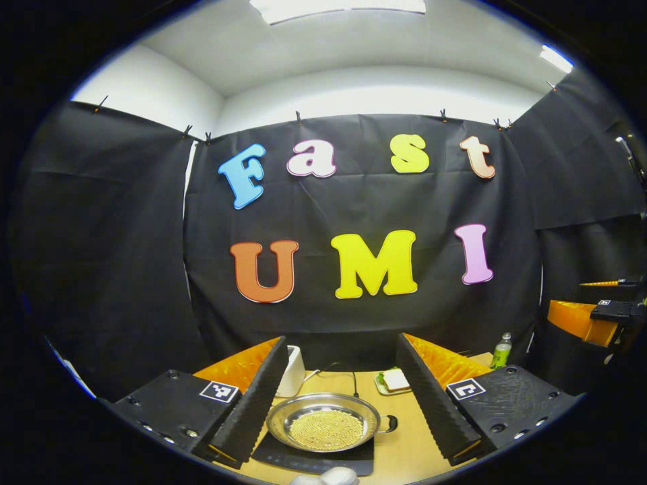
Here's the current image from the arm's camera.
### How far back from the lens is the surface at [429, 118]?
About 845 mm

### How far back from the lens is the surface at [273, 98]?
About 1164 mm

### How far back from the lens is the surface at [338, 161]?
About 875 mm

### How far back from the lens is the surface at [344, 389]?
About 587 mm

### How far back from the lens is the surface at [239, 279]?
About 866 mm

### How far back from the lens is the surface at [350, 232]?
About 842 mm

